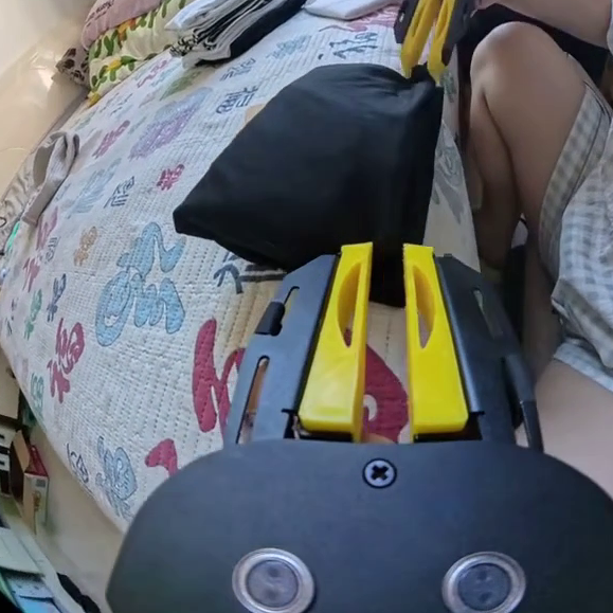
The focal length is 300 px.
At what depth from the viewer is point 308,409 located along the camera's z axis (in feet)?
0.238

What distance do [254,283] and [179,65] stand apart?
0.811 meters

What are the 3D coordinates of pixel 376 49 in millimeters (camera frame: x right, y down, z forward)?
(83, -384, 325)

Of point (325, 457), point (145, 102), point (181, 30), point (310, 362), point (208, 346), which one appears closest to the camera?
point (325, 457)

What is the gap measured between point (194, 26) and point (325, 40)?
31.6cm

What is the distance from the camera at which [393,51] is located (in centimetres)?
31.2

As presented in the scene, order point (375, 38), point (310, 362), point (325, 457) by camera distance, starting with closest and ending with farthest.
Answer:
point (325, 457)
point (310, 362)
point (375, 38)

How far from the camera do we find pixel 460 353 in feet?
0.240

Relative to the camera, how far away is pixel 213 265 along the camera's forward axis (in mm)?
286

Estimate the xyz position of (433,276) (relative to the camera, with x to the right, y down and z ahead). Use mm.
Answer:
(43, -9, 95)

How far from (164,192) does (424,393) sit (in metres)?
0.421

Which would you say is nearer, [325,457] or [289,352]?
[325,457]

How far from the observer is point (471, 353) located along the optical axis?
7.2cm

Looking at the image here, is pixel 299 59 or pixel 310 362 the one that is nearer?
pixel 310 362

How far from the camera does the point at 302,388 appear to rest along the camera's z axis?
0.077 meters

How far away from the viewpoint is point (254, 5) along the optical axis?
18.32 inches

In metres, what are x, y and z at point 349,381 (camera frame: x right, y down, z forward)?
(0.010, 0.019, 0.075)

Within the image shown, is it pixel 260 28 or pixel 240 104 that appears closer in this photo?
pixel 240 104

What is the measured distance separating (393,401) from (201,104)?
550 mm

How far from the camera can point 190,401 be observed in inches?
8.97

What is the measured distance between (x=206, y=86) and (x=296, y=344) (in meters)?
0.619

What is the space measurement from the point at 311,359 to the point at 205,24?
74.1 centimetres

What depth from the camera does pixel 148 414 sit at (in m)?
0.245
